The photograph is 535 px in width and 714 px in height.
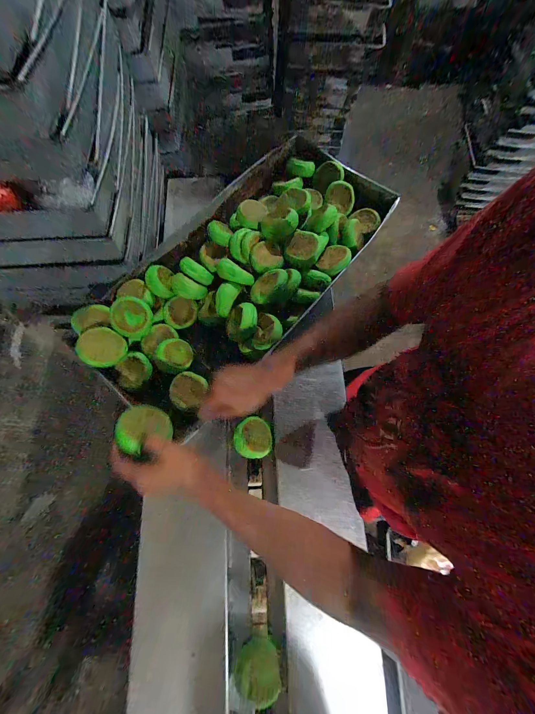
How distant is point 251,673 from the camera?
1.436ft

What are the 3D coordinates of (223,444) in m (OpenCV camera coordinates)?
(-0.094, 0.187, 0.549)

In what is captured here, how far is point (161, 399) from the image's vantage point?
53.9 cm

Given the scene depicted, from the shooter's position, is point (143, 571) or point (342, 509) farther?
point (143, 571)

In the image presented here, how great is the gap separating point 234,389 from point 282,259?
315mm

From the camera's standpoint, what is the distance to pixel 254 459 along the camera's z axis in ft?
1.800

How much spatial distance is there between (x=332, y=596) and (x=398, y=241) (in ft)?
2.095

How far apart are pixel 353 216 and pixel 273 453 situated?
0.636 metres

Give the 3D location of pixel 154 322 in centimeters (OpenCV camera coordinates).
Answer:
(-25.9, -7.9, 58.5)

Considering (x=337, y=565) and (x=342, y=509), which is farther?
(x=342, y=509)

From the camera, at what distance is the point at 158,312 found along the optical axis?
1.930 ft

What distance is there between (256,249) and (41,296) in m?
0.458

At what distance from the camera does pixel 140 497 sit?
2.356 ft

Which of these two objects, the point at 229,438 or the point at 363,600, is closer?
the point at 363,600

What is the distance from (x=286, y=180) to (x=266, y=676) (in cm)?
107.9

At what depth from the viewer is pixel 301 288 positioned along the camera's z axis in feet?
1.876

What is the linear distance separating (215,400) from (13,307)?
1.389 ft

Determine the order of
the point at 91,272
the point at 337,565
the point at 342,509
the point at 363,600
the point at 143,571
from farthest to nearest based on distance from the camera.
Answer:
the point at 143,571
the point at 91,272
the point at 342,509
the point at 337,565
the point at 363,600

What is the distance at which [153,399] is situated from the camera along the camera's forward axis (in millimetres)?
536

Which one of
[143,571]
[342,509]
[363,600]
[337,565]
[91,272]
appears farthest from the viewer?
[143,571]

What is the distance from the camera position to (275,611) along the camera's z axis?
1.658 feet

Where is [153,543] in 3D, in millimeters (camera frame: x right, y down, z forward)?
(-335, 548, 750)

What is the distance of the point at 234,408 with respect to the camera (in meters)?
0.575
